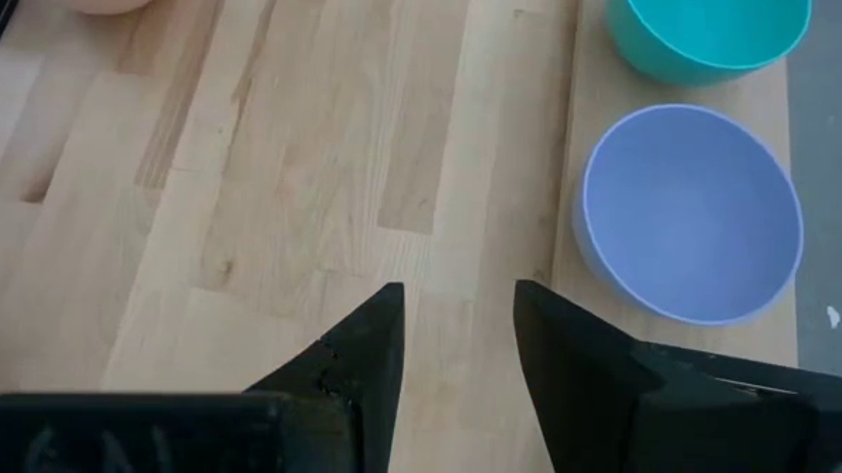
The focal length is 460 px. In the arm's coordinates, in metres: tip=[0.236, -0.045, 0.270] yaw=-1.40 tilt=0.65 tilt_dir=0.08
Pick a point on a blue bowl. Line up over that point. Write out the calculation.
Blue bowl: at (686, 224)
Spot straight below the gripper: (403, 340)
Error right in the image ≈ 0.214 m
Error up in the image ≈ 0.085 m
Image right, in the arm's axes = (cos(yaw), sin(yaw)) = (cos(-1.40), sin(-1.40)) = (0.170, -0.985)
Image up, in the arm's axes = (-sin(yaw), cos(yaw)) = (0.985, 0.170)
Move = error right · image right + error up · image up = 0.214 · (0.170, -0.985) + 0.085 · (0.985, 0.170) = (0.120, -0.196) m
Goal = tip + move = (0.236, -0.045) + (0.120, -0.196) = (0.356, -0.241) m
Distance to move = √(0.120² + (-0.196)²) = 0.230 m
Lined up before moving (within 0.02 m)? 0.230 ≥ 0.02, so no
